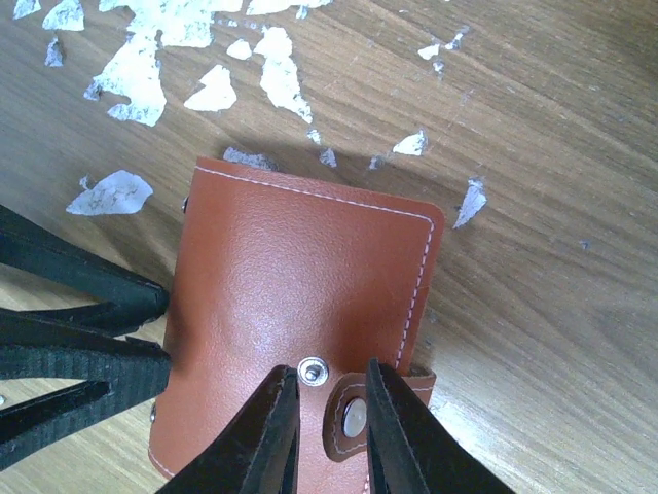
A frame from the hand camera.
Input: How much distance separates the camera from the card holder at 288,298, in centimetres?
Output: 11.1cm
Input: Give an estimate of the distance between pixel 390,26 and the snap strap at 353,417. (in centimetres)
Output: 10.8cm
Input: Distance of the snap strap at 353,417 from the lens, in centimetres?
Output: 10.1cm
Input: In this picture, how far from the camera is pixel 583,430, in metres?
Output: 0.118m
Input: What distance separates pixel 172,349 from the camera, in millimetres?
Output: 127mm
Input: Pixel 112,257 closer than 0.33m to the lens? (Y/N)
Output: Y
